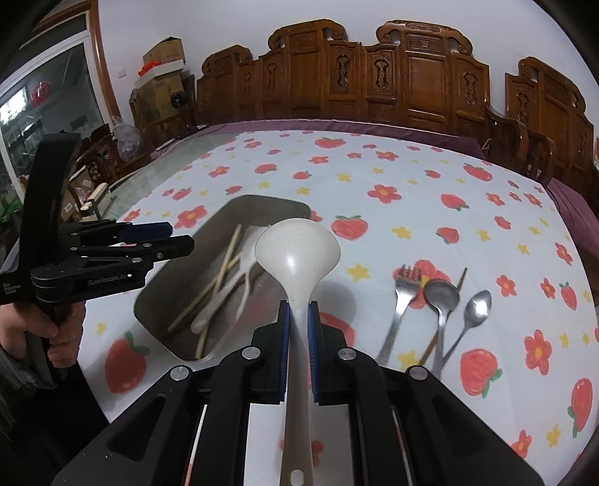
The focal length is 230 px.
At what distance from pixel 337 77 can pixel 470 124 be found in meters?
0.763

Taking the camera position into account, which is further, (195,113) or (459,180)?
(195,113)

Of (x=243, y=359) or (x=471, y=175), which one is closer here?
(x=243, y=359)

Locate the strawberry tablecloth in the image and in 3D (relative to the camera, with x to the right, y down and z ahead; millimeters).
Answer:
(412, 209), at (174, -65, 318)

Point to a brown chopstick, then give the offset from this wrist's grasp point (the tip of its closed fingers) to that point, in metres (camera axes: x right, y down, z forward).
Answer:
(462, 276), offset (0.194, -0.007, 0.092)

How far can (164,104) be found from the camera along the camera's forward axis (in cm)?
138.3

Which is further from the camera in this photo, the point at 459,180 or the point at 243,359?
the point at 459,180

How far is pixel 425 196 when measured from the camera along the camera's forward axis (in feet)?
1.112

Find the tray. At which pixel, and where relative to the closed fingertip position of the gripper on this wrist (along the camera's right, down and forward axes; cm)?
(225, 213), offset (-9.8, -8.8, 16.3)

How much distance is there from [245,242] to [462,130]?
1.191m

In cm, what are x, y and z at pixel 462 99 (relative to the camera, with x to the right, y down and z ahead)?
(81.8, -76.2, 73.3)

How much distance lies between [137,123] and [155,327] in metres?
2.146

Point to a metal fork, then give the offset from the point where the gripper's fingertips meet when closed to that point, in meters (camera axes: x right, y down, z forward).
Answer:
(403, 295), offset (0.103, 0.007, 0.081)

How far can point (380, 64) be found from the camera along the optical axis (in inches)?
33.82

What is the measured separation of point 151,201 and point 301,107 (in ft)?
3.675

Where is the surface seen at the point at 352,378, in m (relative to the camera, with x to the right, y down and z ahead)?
(0.019, 0.044, 0.071)

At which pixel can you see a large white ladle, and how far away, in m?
[298, 254], 0.134 m

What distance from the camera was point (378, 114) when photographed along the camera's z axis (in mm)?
1017

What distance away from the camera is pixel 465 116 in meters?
0.769

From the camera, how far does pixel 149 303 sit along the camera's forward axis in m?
0.209

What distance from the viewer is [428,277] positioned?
23.1 centimetres

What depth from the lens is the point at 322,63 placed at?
1000mm
